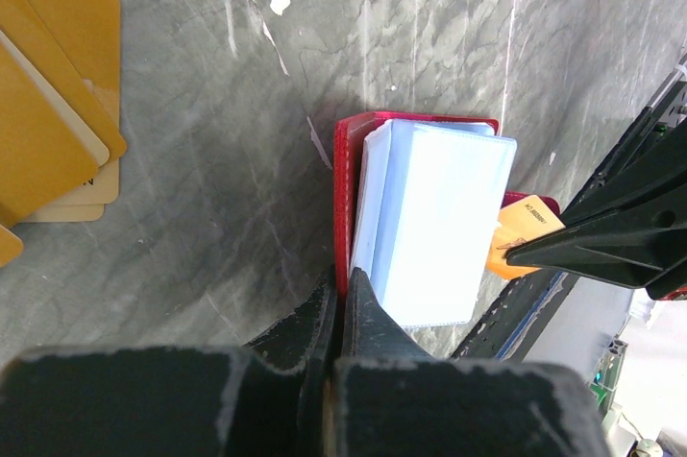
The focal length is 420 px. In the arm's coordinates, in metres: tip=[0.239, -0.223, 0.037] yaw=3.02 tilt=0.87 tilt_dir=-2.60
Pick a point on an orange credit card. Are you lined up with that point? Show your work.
Orange credit card: at (528, 221)
Spot straight below the gripper: (299, 250)
Gap right in the picture: about 0.127 m
Gap up in the picture: about -0.010 m (as if seen from straight overhead; perspective puts the point's pixel above the landing spot)
Picture right, in the arm's axes = (cos(yaw), sin(yaw)) = (cos(3.02), sin(3.02)) = (-0.993, 0.121)
Picture up, in the arm's axes = (-sin(yaw), cos(yaw)) = (-0.121, -0.993)
Move = gap right * picture right + gap up * picture up = 0.127 * (-0.993, 0.121) + (-0.010) * (-0.121, -0.993) = (-0.125, 0.025) m
Goal = tip + move = (0.239, -0.223) + (-0.125, 0.025) = (0.114, -0.198) m
Distance to move = sqrt((-0.125)^2 + 0.025^2) = 0.127 m
Lined up (within 0.02 m)? 0.127 >= 0.02, so no
